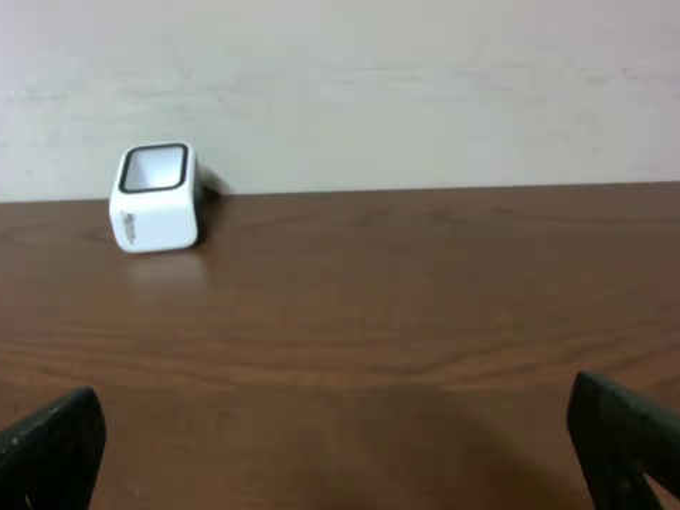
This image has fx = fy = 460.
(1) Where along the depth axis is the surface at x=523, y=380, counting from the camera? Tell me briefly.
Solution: Maybe 32.3cm.
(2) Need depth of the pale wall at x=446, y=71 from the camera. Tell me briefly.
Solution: 53.9cm from the camera.
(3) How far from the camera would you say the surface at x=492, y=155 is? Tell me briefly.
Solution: Looks like 58.9cm.
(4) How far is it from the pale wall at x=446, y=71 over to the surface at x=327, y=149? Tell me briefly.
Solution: About 16.9cm.
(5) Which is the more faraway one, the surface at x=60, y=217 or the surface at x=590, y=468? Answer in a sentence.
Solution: The surface at x=60, y=217 lies farther out.
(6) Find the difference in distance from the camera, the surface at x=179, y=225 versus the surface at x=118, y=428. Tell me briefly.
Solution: Around 17.1cm, I think.
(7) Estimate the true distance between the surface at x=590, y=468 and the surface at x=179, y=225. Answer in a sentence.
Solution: It comes to 44.2cm.
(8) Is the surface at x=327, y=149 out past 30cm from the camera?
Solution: yes
